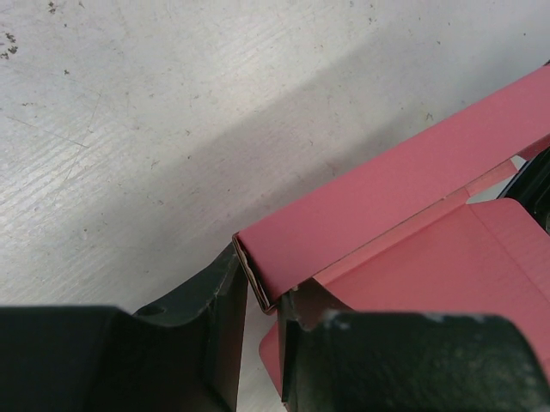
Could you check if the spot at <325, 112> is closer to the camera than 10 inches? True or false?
True.
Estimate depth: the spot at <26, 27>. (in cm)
It's about 14.7 centimetres away.
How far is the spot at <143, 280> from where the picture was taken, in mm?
The spot at <143, 280> sits about 171 millimetres away.
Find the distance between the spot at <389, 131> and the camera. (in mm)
244 millimetres or so.
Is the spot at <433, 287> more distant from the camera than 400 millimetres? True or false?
False.
